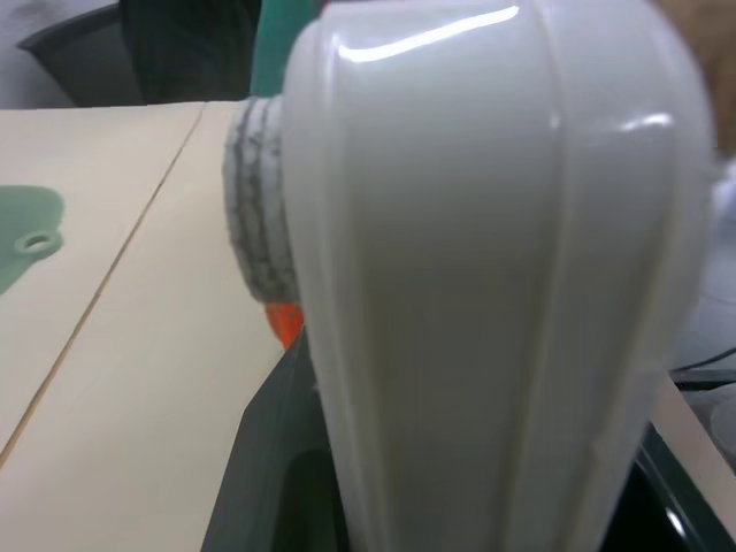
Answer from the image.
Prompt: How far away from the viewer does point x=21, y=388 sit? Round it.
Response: About 28 cm

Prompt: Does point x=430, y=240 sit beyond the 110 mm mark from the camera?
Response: No

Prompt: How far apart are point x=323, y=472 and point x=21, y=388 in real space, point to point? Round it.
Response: About 31 cm

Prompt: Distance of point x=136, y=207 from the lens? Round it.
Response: About 42 cm

